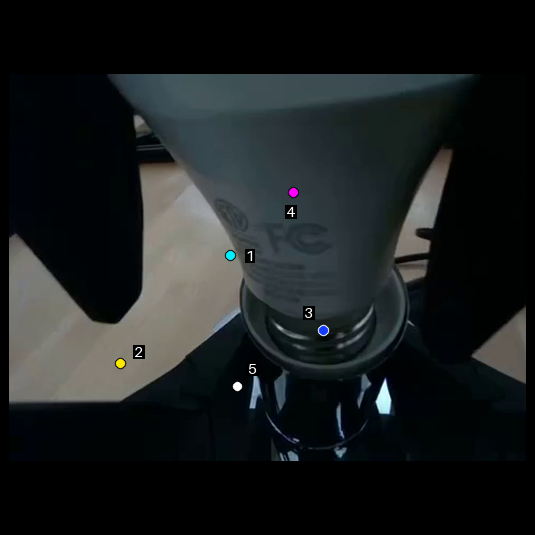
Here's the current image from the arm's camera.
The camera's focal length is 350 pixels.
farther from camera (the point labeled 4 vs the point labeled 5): point labeled 5
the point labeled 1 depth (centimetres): 32
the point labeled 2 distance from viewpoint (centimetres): 24
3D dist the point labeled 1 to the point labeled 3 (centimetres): 25
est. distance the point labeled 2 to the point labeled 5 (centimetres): 19
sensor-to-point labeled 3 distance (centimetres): 7
